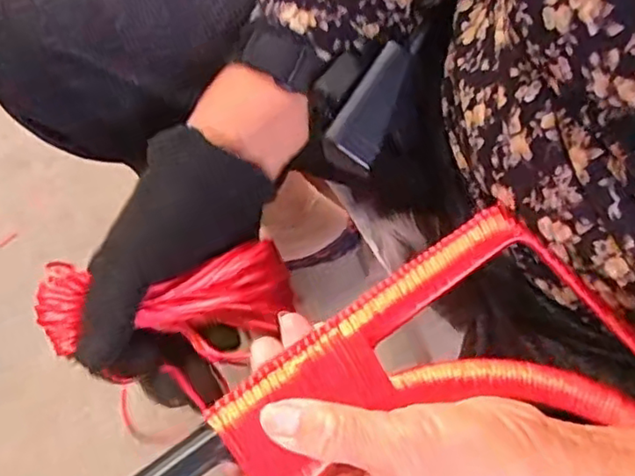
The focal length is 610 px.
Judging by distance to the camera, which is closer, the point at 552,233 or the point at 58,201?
the point at 552,233

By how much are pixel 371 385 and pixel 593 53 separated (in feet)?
0.545

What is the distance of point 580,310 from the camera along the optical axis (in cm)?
32.4

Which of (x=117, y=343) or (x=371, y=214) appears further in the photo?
(x=371, y=214)

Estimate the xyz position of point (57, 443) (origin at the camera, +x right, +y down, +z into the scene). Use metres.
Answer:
(-0.339, 0.266, 0.810)

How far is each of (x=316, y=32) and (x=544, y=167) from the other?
0.140 meters

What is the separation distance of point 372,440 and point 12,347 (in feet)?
2.363

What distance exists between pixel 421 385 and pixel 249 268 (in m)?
0.107

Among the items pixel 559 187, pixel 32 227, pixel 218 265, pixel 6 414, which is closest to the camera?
pixel 559 187

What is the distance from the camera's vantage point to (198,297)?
1.049 feet

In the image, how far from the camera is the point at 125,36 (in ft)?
1.301

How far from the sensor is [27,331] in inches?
32.47

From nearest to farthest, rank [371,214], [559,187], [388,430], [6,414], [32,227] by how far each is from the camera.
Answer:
[388,430], [559,187], [371,214], [6,414], [32,227]

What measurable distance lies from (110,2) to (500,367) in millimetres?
323

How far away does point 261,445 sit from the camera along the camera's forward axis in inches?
10.42

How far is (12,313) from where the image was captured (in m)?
0.826

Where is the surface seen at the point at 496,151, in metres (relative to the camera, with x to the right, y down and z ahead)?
(0.090, -0.043, 0.305)

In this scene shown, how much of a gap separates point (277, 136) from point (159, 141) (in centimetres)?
6.6

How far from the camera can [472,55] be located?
32.2 centimetres

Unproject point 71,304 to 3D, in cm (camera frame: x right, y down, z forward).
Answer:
(-12.1, 3.2, 30.2)

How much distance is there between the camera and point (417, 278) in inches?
12.21

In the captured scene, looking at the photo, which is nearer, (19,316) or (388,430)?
(388,430)

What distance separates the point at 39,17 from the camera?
396mm
